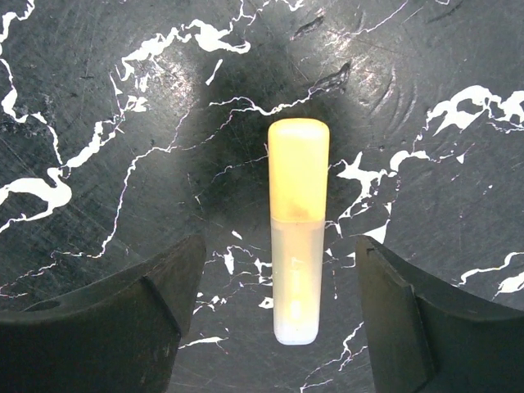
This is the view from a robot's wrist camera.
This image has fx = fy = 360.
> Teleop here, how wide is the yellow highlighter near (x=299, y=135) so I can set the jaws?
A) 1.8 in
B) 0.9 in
B)
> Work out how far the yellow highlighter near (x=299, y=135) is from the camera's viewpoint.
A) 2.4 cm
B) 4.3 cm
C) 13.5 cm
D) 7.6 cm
C)
